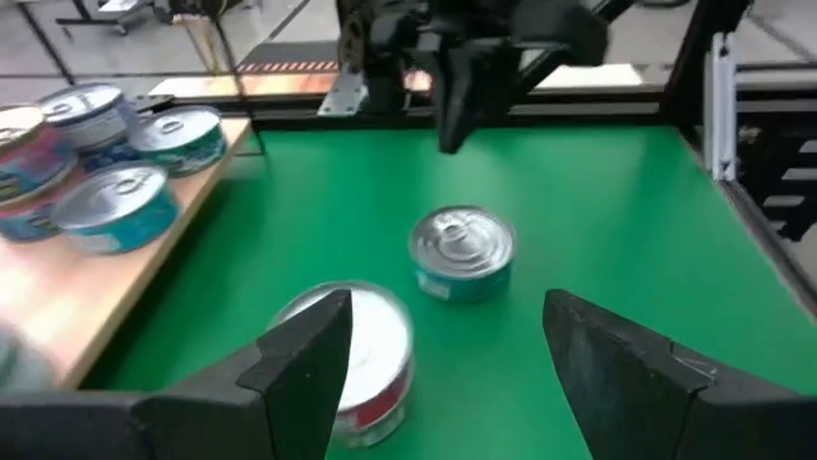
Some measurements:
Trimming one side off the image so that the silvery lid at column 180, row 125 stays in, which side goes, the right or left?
Right
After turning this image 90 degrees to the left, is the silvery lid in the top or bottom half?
Bottom
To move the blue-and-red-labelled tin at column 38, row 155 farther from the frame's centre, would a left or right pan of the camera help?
Right
